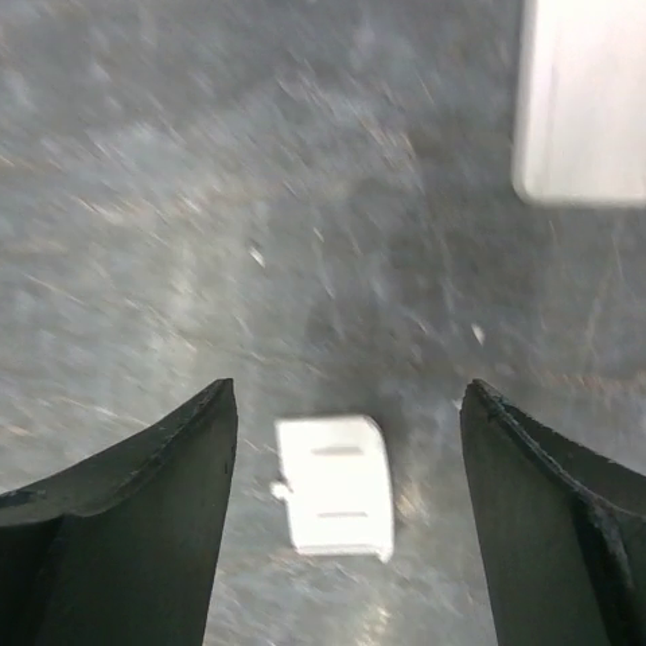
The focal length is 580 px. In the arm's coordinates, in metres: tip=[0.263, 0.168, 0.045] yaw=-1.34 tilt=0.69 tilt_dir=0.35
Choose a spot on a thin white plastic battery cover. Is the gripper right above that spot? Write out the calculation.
Thin white plastic battery cover: at (602, 47)
Where the gripper would land: (361, 355)
Error right in the image ≈ 0.060 m
Error up in the image ≈ 0.084 m
Image right, in the arm's axes = (cos(yaw), sin(yaw)) = (cos(-1.34), sin(-1.34)) = (0.229, -0.973)
Image up, in the arm's axes = (-sin(yaw), cos(yaw)) = (0.973, 0.229)
Move = error right · image right + error up · image up = 0.060 · (0.229, -0.973) + 0.084 · (0.973, 0.229) = (0.095, -0.039) m
New position = tip + move = (0.263, 0.168) + (0.095, -0.039) = (0.358, 0.129) m
Distance to move = √(0.095² + (-0.039)²) = 0.103 m
Lined up (within 0.02 m)? 0.103 ≥ 0.02, so no
